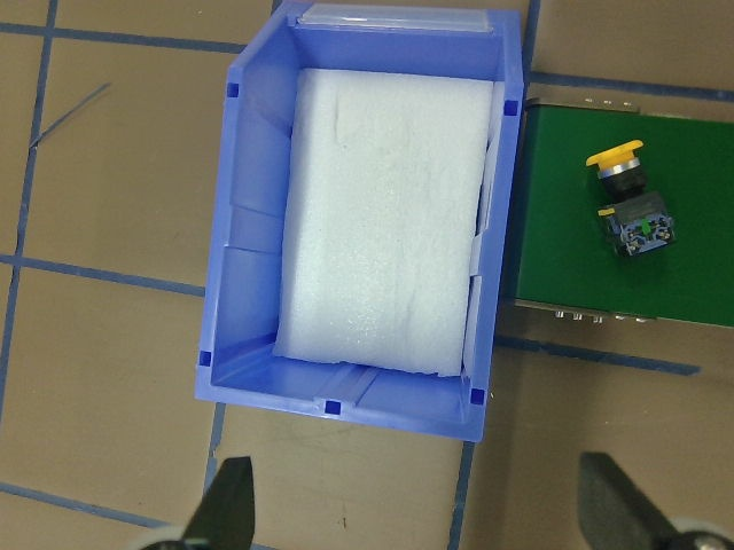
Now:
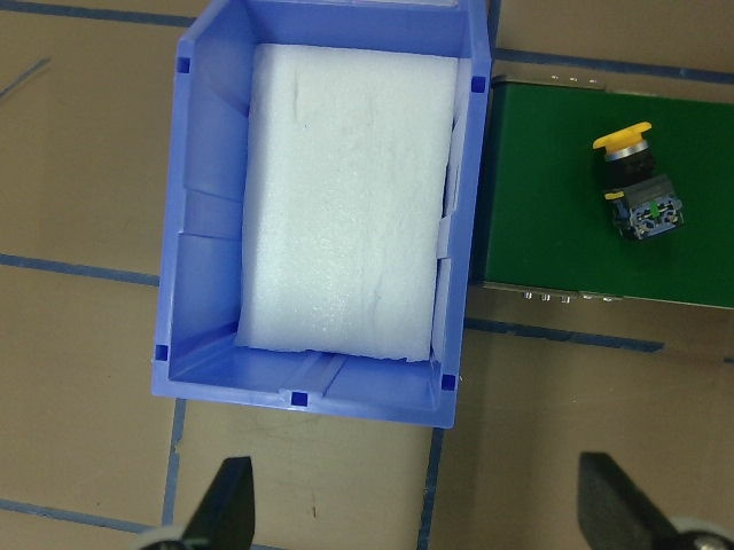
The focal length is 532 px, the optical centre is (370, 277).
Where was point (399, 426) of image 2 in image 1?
[430, 440]
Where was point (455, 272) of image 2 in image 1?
[486, 289]
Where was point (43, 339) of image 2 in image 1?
[94, 344]
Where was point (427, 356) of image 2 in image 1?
[458, 372]
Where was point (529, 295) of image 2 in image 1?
[560, 313]
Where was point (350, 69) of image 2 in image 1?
[389, 92]
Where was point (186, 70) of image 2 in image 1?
[235, 95]
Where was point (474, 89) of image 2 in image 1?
[506, 112]
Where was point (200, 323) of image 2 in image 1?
[240, 332]
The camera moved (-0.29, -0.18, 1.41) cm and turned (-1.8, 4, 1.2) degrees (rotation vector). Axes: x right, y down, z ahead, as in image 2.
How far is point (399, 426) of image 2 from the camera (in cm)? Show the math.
In image 1: (430, 440)
Lens distortion: small
Without the rotation = (430, 440) rotated by (1.8, -4, -1.2) degrees = (395, 420)
Disparity in y = 420 − 426 = -6 px, too small to triangulate
Depth by eye ≈ 48.5 cm
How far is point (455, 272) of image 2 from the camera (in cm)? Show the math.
In image 1: (486, 289)
Lens distortion: small
Without the rotation = (486, 289) rotated by (1.8, -4, -1.2) degrees = (448, 270)
Disparity in x = 448 − 455 = -7 px, too small to triangulate
Depth by eye ≈ 33.8 cm
